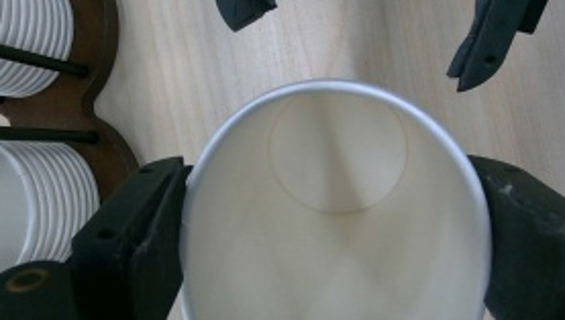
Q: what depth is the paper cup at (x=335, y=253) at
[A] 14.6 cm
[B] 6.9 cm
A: [A] 14.6 cm
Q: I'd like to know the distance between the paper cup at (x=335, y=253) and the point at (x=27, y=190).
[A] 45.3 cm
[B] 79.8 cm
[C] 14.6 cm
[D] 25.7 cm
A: [C] 14.6 cm
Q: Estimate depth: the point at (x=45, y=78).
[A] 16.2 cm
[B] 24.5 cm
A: [B] 24.5 cm
